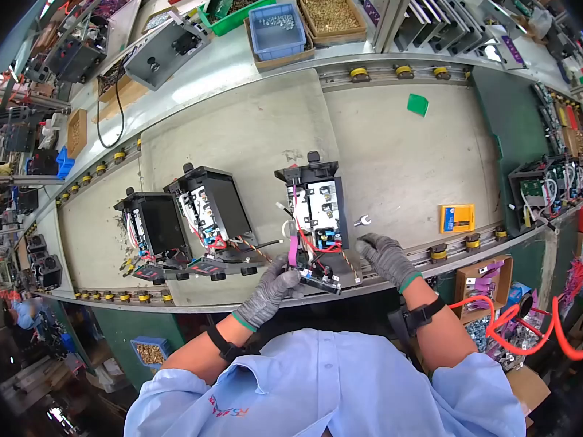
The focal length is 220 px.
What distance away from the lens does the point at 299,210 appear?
40.8 cm

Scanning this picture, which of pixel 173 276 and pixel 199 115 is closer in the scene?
pixel 199 115

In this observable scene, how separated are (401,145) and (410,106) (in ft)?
0.438

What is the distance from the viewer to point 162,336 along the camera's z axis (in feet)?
2.127

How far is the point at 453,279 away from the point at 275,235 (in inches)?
21.29

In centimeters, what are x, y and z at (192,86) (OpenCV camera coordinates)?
(-30.8, -40.7, 55.3)

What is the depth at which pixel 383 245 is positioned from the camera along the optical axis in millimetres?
418

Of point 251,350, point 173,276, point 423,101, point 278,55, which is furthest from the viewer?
point 173,276

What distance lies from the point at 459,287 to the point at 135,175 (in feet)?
3.790

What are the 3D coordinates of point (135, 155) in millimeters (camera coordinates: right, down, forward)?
(-597, -238, 676)

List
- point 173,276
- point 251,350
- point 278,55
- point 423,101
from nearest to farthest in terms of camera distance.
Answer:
point 251,350 < point 278,55 < point 423,101 < point 173,276

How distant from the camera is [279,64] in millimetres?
489

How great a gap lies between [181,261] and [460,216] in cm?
86.1

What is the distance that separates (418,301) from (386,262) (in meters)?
0.097

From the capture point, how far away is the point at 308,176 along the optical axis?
0.411 meters

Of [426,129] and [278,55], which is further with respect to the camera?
[426,129]

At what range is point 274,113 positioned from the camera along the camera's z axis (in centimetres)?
53.3

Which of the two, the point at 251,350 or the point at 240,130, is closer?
the point at 251,350

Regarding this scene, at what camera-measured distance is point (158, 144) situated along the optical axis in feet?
1.938

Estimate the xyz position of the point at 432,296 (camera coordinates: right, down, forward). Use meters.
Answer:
(0.251, 0.139, 0.322)

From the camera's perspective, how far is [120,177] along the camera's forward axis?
68.9 cm

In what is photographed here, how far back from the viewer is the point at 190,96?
556 millimetres

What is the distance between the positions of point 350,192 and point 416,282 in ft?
1.059
